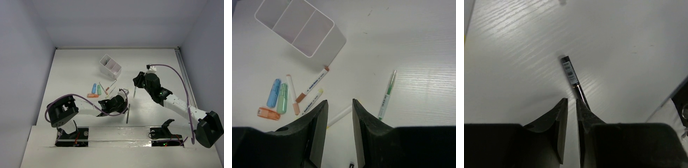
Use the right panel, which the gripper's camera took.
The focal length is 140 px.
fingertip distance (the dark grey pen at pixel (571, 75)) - 1.2 in.
